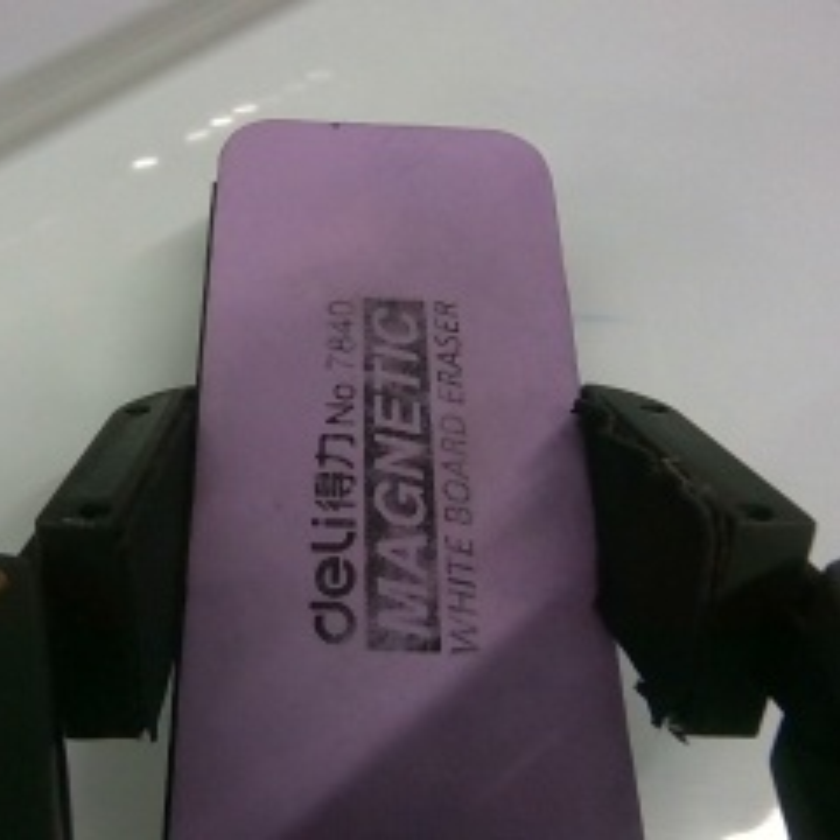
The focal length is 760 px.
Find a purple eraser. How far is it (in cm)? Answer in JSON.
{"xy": [400, 705], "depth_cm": 7.7}
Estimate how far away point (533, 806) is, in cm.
7.4
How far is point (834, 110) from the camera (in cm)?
15.7
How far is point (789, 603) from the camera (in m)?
0.07
